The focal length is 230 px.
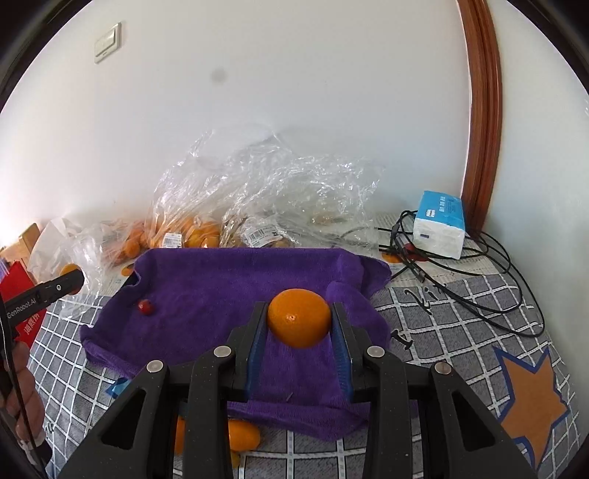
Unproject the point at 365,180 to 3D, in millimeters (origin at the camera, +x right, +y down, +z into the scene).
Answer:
(109, -115, 349)

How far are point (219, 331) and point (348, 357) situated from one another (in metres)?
0.21

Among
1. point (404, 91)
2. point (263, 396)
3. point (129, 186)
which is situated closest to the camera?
point (263, 396)

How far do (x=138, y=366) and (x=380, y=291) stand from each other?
31.7 cm

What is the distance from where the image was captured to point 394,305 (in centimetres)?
24.9

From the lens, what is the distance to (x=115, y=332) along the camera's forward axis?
0.742 ft

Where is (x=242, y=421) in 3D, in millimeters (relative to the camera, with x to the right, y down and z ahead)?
(-48, 144, 147)

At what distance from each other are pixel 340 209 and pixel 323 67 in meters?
0.26

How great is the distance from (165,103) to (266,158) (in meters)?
0.25

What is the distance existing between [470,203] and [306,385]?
1.643 ft

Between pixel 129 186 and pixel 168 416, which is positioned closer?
pixel 168 416

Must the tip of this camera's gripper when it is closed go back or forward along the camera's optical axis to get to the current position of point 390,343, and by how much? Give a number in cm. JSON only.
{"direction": "forward", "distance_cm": 8.3}

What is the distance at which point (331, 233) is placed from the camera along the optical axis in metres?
0.37

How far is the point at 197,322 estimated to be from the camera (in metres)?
0.25

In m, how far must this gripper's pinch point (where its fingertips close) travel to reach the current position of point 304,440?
0.13

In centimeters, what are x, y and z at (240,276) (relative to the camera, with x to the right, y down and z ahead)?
(-8.4, 3.7, 31.7)

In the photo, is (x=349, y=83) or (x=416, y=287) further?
(x=349, y=83)

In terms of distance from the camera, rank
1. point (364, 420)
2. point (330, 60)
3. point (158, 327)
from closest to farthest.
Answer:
point (364, 420), point (158, 327), point (330, 60)

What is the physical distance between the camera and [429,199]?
36.8 centimetres

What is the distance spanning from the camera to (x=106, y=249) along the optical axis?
0.32 m

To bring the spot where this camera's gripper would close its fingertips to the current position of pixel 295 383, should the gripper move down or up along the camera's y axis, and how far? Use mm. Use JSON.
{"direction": "down", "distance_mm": 89}

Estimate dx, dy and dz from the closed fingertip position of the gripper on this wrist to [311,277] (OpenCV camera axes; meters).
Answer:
(0.016, -0.002, 0.170)

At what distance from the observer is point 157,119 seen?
339mm

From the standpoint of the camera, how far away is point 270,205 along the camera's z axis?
1.230 ft

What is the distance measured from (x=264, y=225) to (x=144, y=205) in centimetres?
33.4

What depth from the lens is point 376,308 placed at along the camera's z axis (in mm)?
253

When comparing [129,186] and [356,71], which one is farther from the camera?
[129,186]
